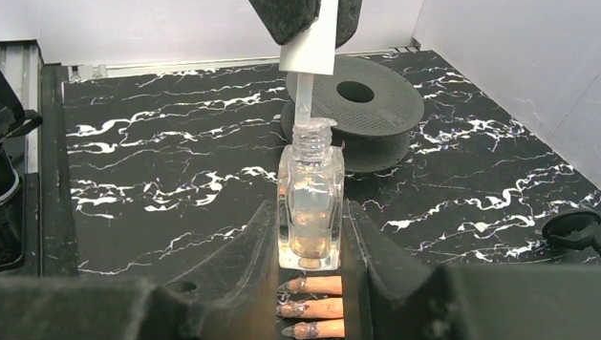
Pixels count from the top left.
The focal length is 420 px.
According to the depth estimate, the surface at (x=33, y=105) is 56.6 centimetres from the camera.
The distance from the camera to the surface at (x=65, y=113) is 55.9 centimetres.
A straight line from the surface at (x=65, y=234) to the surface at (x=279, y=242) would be 38.2 centimetres long.
